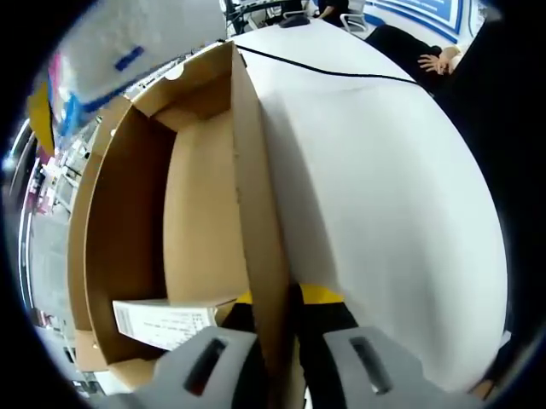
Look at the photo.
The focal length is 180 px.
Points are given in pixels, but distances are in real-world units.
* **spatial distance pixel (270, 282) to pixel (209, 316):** 0.04m.
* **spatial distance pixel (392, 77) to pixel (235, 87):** 0.25m.
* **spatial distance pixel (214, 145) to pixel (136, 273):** 0.17m.
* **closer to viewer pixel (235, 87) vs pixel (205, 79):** Pixel (235, 87).
